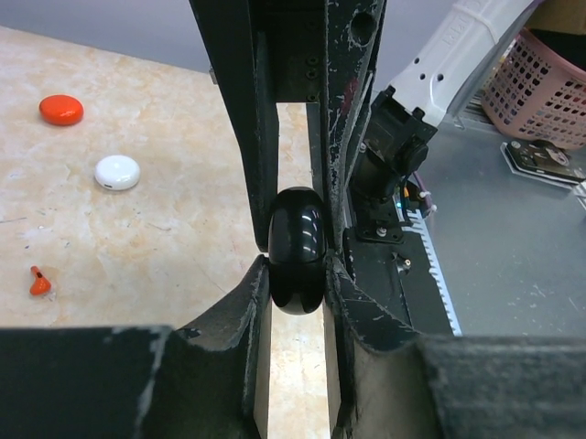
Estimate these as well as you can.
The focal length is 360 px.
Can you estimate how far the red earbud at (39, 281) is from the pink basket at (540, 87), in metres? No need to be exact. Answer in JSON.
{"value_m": 0.85}

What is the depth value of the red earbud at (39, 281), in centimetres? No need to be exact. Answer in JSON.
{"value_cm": 32}

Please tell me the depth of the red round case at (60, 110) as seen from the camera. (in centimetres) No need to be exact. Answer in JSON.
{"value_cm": 45}

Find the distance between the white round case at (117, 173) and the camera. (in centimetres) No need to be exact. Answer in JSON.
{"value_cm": 41}

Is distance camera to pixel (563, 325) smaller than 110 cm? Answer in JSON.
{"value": true}

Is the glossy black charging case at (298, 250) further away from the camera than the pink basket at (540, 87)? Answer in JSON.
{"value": false}

